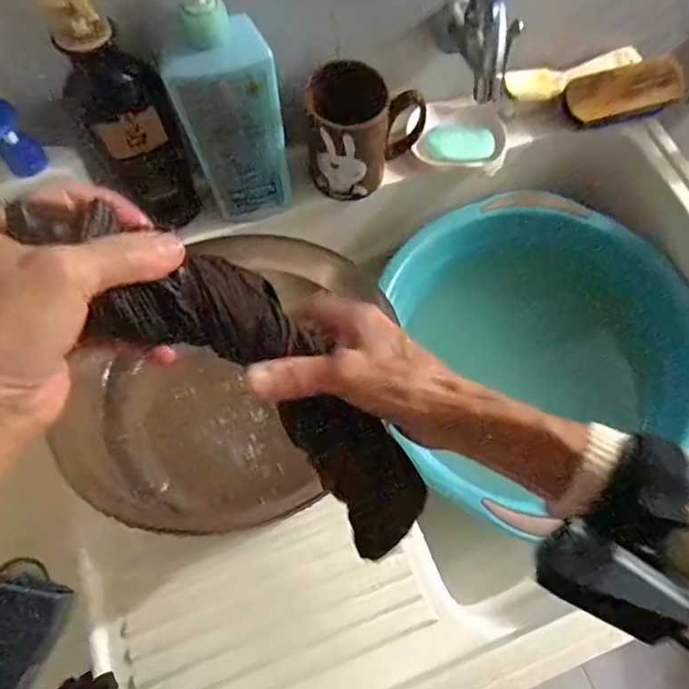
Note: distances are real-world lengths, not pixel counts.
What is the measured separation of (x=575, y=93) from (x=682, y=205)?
0.173 metres

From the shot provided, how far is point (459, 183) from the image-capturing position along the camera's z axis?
2.125ft

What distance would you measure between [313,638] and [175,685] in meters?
0.117

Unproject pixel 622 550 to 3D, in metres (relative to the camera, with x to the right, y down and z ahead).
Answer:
(0.132, 0.098, 0.251)

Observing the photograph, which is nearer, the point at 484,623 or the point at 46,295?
the point at 46,295

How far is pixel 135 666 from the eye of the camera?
46.7 centimetres

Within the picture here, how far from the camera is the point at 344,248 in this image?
27.38 inches

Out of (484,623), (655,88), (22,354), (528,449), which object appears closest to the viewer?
(22,354)

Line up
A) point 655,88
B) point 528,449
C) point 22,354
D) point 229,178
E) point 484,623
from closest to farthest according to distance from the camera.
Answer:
point 22,354 < point 528,449 < point 484,623 < point 229,178 < point 655,88

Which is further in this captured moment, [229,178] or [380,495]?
[229,178]

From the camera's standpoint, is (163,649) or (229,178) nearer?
(163,649)

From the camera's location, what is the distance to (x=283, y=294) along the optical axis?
62.3 cm

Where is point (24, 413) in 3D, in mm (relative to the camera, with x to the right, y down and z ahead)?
(-127, 28, 232)

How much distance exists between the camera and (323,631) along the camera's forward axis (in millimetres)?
472

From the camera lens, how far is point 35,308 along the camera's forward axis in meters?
0.226

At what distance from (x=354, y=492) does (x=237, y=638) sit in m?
0.255

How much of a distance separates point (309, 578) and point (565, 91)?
1.921 ft

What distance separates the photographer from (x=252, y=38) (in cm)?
45.4

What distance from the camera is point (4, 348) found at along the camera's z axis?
219 mm

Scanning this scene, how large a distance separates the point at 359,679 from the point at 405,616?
0.062 metres

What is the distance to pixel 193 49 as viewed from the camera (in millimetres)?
445

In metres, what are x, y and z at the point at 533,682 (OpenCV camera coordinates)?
(0.145, 0.259, 0.405)

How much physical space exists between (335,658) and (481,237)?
48.9 centimetres
